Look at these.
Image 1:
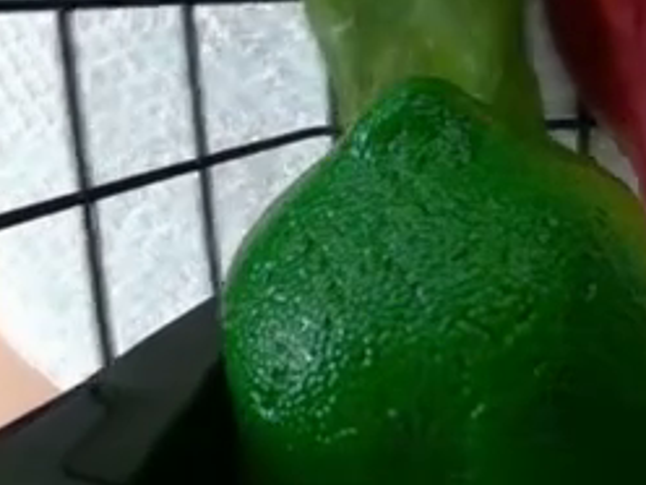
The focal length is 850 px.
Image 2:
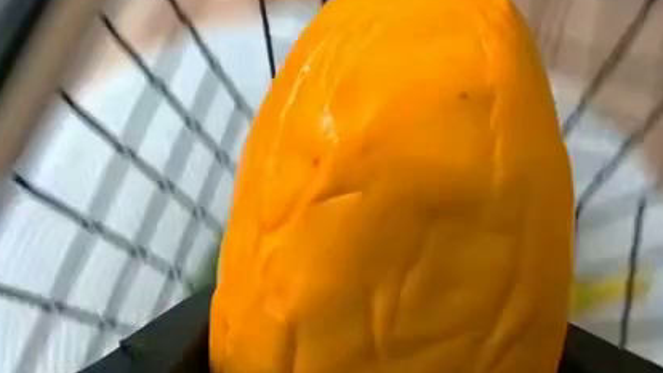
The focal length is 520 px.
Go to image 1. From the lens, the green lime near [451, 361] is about 2.9 inches away.
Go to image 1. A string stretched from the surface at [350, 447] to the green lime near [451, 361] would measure 0.5 inches.
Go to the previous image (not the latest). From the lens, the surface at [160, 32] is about 7.3 inches away.
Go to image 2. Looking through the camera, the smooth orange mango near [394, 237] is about 2.5 inches away.
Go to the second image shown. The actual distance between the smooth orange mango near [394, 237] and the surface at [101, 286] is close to 9.0 inches.
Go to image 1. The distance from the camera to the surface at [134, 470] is 2.5 inches.
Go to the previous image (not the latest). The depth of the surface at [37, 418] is 2.7 inches.
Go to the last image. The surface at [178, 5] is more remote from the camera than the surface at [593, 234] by 2.6 inches.
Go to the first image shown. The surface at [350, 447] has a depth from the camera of 2.9 inches.
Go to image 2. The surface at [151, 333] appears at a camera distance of 3.0 inches.
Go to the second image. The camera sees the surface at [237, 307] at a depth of 2.8 inches.
